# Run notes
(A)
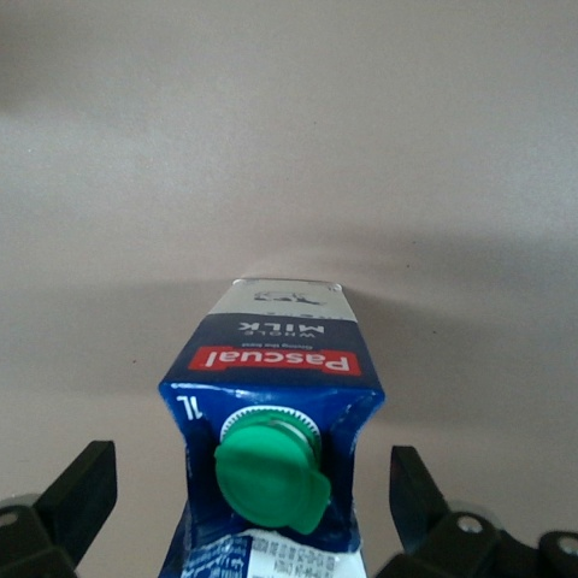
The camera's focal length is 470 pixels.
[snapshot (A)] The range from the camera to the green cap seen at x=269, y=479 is 12.9 centimeters.
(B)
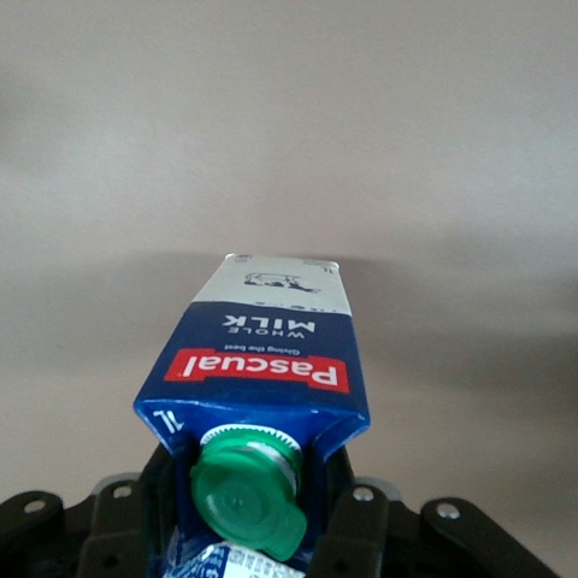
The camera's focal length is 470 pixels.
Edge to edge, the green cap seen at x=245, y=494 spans 3.0 centimeters.
